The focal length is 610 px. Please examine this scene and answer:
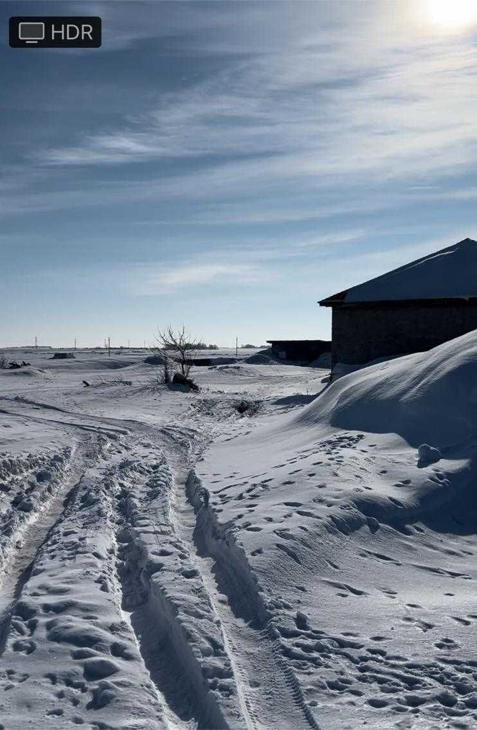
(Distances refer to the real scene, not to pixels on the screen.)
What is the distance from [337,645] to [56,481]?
6.72 meters

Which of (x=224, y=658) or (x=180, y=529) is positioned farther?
(x=180, y=529)

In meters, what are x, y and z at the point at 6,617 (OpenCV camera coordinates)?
(-1.88, 2.04, 4.89)

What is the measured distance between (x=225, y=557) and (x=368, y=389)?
681 cm

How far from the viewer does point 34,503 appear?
845 centimetres

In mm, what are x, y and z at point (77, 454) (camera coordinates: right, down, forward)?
(-3303, 1839, 12422)

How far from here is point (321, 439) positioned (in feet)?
35.7

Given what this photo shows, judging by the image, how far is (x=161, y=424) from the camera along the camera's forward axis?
16984mm

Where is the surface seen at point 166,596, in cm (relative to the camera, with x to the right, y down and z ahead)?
(-61, 196, 514)

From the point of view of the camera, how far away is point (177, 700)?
3863 millimetres

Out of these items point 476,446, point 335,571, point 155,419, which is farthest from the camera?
point 155,419

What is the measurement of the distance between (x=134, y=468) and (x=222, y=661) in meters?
6.77

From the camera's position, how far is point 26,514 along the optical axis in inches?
313

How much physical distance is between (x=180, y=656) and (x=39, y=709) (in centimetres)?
106

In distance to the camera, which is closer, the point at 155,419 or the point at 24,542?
the point at 24,542

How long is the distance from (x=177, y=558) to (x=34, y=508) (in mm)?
3039

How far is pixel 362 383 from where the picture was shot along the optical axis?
513 inches

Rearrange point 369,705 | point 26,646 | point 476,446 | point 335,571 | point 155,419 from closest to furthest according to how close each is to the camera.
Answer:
1. point 369,705
2. point 26,646
3. point 335,571
4. point 476,446
5. point 155,419

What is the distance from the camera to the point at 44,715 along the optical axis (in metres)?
3.60

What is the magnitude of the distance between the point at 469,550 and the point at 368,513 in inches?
44.9

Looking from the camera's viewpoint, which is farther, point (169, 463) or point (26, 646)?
point (169, 463)

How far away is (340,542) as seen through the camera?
635 cm

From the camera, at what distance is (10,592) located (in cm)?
549
